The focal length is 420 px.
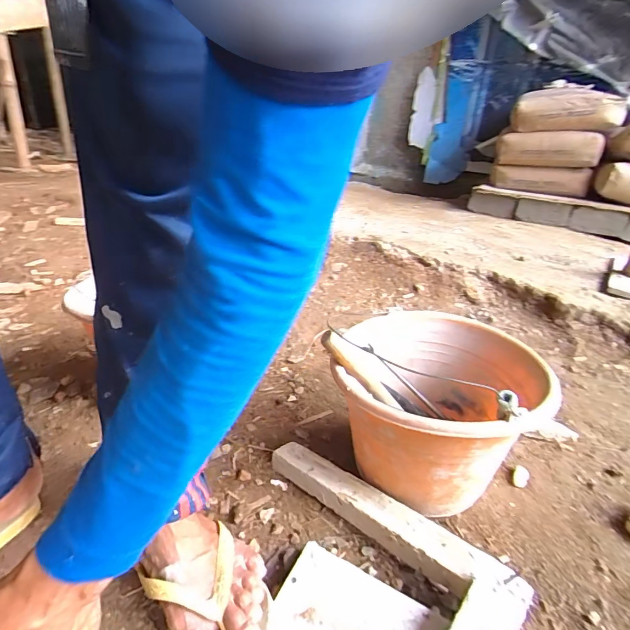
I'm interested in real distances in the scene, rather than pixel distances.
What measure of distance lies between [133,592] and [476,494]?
419 mm

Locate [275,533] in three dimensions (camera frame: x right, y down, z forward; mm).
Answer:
(-51, 278, 534)

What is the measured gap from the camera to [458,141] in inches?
103.81

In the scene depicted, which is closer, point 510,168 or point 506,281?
point 506,281

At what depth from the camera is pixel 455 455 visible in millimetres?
483

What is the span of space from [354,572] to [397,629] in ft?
0.222

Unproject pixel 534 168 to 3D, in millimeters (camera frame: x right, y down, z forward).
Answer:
(1074, -719, 2052)

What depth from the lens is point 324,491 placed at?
55.8 centimetres

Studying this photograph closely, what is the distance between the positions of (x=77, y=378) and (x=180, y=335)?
0.665 metres

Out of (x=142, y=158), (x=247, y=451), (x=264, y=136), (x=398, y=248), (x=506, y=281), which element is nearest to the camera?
(x=264, y=136)

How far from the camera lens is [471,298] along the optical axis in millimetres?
1119

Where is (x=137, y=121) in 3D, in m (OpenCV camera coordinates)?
(-0.127, -0.138, 0.299)

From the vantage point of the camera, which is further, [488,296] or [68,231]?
[68,231]

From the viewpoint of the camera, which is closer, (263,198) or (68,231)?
(263,198)

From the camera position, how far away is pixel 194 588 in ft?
1.350

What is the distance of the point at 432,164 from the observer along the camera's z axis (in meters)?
2.675

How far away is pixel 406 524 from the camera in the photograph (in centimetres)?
50.9

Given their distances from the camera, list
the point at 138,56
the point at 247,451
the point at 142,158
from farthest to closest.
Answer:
the point at 247,451
the point at 142,158
the point at 138,56

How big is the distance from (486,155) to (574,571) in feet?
8.223

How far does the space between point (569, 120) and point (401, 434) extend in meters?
2.297

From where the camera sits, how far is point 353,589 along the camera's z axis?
45.4 centimetres

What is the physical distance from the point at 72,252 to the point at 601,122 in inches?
102.83

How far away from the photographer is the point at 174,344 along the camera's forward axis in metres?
0.227
